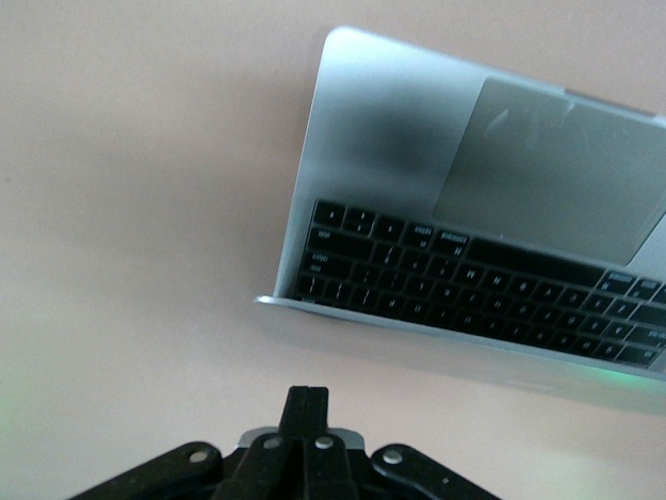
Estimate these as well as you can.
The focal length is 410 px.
Input: Can you tell me whether the spot at x=624, y=407 or the spot at x=573, y=18 is closer to the camera?
Output: the spot at x=573, y=18
Input: Can you tell me whether the spot at x=207, y=79 or the spot at x=185, y=390 is closer to the camera?
Output: the spot at x=207, y=79
Input: Can you tell me whether the spot at x=392, y=125 or the spot at x=205, y=213 is closer to the camera?
Output: the spot at x=392, y=125
Input: Say the depth of the spot at x=6, y=223. (in mm)
Output: about 273 mm
Input: Give the 3D distance separating the spot at x=624, y=407 and the spot at x=185, y=390. (in mm)
Output: about 370 mm
Input: How far apart are the spot at x=6, y=223 and the spot at x=392, y=125 in real space, point to point? (in mm)
Output: about 259 mm
